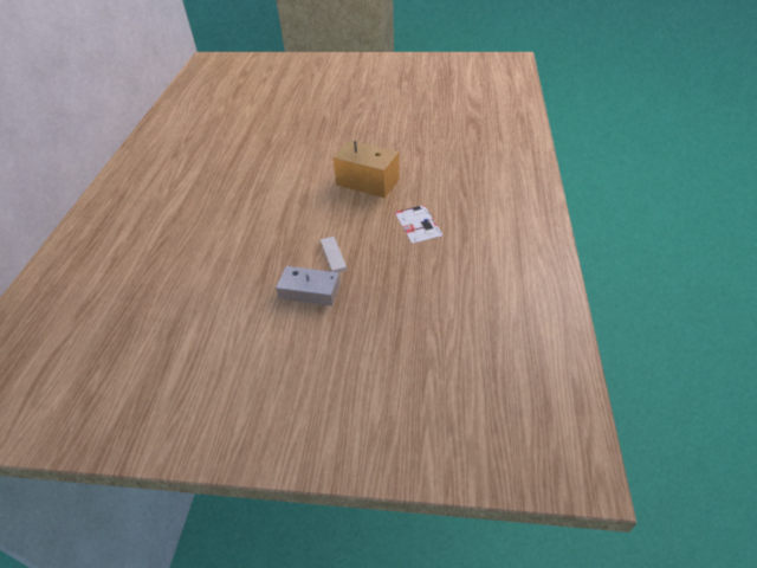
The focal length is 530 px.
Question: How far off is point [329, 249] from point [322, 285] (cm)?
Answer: 9.7 cm

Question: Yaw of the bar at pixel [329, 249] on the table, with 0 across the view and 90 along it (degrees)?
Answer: 72 deg

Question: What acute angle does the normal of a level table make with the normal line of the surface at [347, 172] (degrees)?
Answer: 90 deg

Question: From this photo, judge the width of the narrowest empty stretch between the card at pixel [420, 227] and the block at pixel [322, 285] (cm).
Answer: 14.0 cm

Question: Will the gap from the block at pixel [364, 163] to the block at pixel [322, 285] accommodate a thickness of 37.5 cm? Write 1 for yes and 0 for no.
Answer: 0

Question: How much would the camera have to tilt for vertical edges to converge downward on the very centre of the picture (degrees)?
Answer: 44 deg

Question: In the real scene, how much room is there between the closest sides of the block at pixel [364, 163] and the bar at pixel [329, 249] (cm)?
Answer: 13.2 cm

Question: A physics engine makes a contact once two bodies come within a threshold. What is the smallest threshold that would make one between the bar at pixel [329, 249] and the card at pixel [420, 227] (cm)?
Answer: 11.5 cm

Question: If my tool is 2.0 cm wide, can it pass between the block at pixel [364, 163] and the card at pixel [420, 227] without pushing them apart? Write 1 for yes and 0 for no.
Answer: 1

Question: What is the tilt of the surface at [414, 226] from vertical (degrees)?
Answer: 90 deg

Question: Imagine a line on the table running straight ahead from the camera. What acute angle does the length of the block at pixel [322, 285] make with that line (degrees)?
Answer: 75 deg

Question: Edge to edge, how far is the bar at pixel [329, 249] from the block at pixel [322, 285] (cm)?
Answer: 1.7 cm

